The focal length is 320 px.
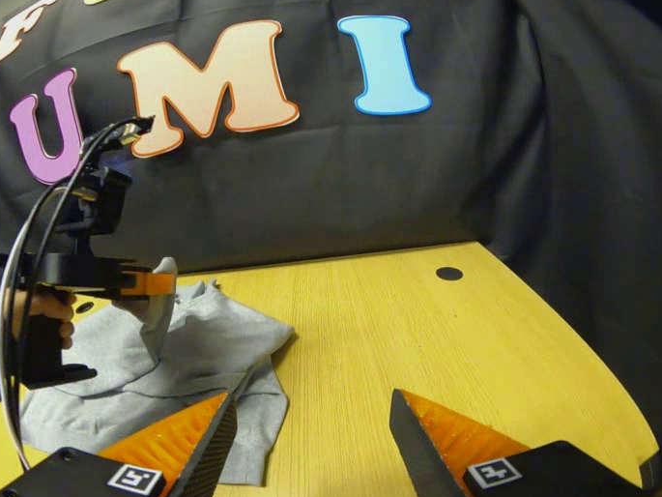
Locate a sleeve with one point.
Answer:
(159, 306)

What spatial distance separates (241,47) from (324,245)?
0.588 metres

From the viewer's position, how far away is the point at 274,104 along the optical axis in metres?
0.636

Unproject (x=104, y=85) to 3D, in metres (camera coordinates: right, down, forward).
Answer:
(-0.513, -0.451, 0.483)

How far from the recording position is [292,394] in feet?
1.172

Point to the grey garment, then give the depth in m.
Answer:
[204, 349], 0.391 m

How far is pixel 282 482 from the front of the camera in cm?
22.8

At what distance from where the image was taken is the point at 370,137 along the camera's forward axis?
2.296 feet

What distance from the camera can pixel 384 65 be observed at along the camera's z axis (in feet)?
2.148

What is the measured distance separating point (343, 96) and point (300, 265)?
478 millimetres

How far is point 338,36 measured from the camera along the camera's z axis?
61.0 cm

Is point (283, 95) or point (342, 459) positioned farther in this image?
point (283, 95)

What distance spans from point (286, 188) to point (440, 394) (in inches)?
22.51

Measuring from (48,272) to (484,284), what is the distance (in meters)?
0.660

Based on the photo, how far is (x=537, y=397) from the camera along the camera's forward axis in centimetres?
28.3

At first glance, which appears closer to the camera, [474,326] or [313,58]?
[474,326]

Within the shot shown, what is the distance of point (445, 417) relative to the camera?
4.31 inches

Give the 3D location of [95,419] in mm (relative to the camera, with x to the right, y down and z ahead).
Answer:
(-317, 256, 266)

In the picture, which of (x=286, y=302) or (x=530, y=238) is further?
(x=530, y=238)
